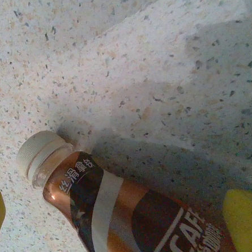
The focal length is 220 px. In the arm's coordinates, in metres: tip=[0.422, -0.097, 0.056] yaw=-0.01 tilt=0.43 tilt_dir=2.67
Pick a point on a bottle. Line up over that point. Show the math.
Bottle: at (114, 207)
Going straight down, the gripper lands at: (140, 157)
Error right in the picture ≈ -0.002 m
Error up in the picture ≈ -0.009 m
Picture right, in the arm's axes = (cos(yaw), sin(yaw)) = (cos(-0.01), sin(-0.01)) = (1.000, -0.010)
Picture up, in the arm's axes = (-sin(yaw), cos(yaw)) = (0.010, 1.000)
Move = error right × picture right + error up × picture up = -0.002 × (1.000, -0.010) + (-0.009) × (0.010, 1.000) = (-0.002, -0.009) m
New position = tip + move = (0.422, -0.097) + (-0.002, -0.009) = (0.420, -0.106) m
Distance to move = √((-0.002)² + (-0.009)²) = 0.009 m
Lined up already (within 0.02 m)? 0.009 < 0.02, so yes
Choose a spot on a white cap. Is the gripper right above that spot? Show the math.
White cap: at (41, 153)
Going straight down, the gripper lands at: (140, 157)
Error right in the picture ≈ -0.050 m
Error up in the picture ≈ 0.006 m
Picture right, in the arm's axes = (cos(yaw), sin(yaw)) = (cos(-0.01), sin(-0.01)) = (1.000, -0.010)
Picture up, in the arm's axes = (-sin(yaw), cos(yaw)) = (0.010, 1.000)
Move = error right × picture right + error up × picture up = -0.050 × (1.000, -0.010) + 0.006 × (0.010, 1.000) = (-0.050, 0.007) m
New position = tip + move = (0.422, -0.097) + (-0.050, 0.007) = (0.372, -0.090) m
Distance to move = √((-0.050)² + 0.007²) = 0.050 m
Lined up (within 0.02 m)? 0.050 ≥ 0.02, so no
